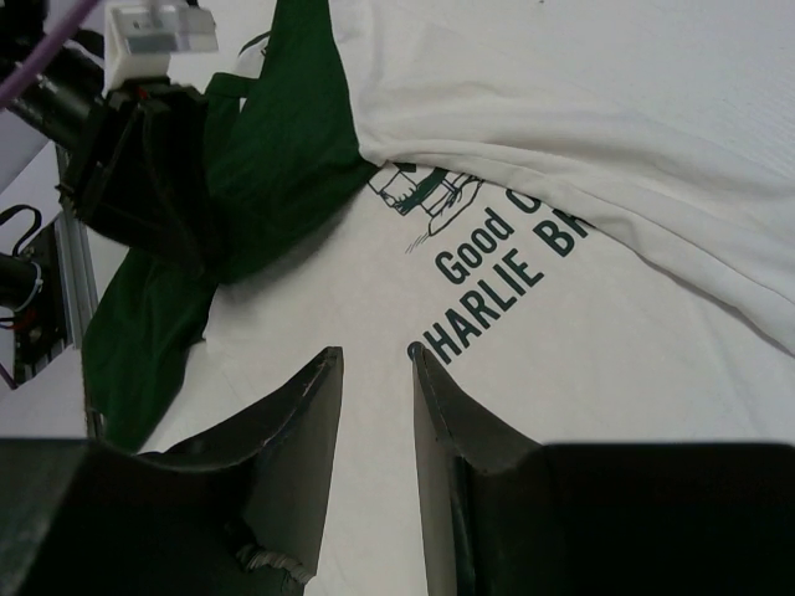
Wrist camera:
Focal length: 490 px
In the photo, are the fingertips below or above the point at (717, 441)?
Above.
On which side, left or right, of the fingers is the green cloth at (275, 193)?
Left.
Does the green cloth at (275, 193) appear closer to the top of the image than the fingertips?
Yes.
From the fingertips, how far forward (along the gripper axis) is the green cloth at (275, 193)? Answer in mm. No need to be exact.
Roughly 283 mm.
